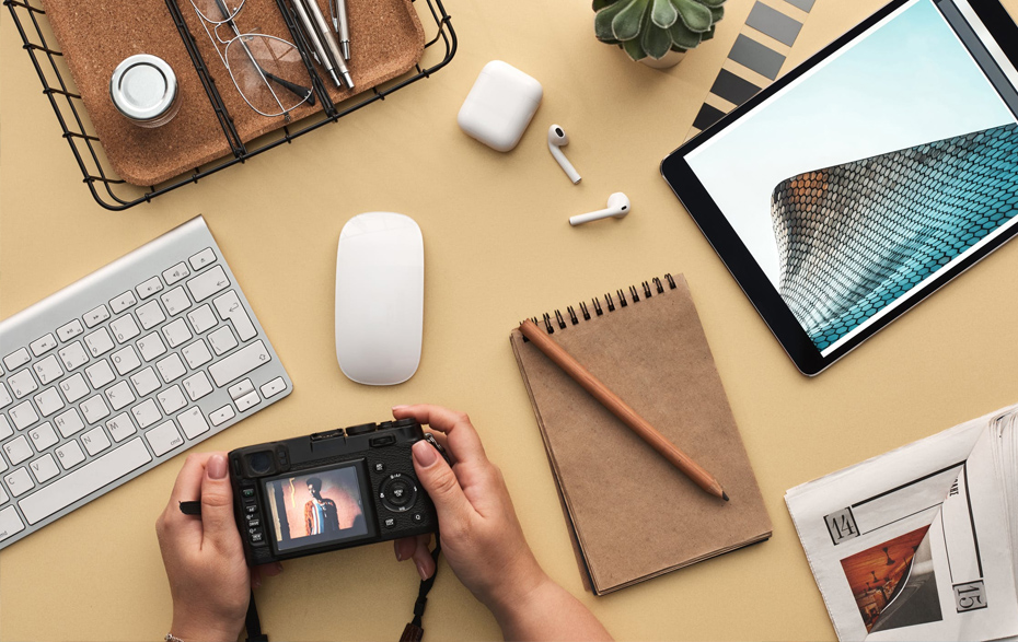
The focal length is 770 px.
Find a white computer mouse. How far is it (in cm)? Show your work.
Position in the image: (380, 298)
Endpoints: (378, 385), (380, 212)
Size in pixels = √((380 − 378)² + (385 − 212)²) = 173 px
Actual size ≈ 11.1 cm
Depth = focal length × actual size ÷ size in pixels = 770 × 11.1 ÷ 173 = 49.4 cm
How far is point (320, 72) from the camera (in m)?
0.495
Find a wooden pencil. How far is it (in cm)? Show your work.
Position in the image: (621, 409)
Endpoints: (520, 324), (726, 501)
Size in pixels = √((726 − 520)² + (501 − 324)²) = 272 px
Actual size ≈ 17.7 cm
Depth = focal length × actual size ÷ size in pixels = 770 × 17.7 ÷ 272 = 50.1 cm
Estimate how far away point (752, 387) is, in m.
0.519
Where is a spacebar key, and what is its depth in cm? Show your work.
Position in the image: (84, 480)
Endpoints: (24, 513), (147, 448)
Size in pixels = √((147 − 24)² + (513 − 448)²) = 139 px
Actual size ≈ 9.0 cm
Depth = focal length × actual size ÷ size in pixels = 770 × 9.0 ÷ 139 = 49.9 cm
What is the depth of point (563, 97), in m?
0.518
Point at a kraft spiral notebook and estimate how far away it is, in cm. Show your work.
Position in the image: (615, 460)
Endpoints: (606, 294), (672, 570)
Size in pixels = √((672 − 606)² + (570 − 294)²) = 284 px
Actual size ≈ 18.9 cm
Depth = focal length × actual size ÷ size in pixels = 770 × 18.9 ÷ 284 = 51.2 cm
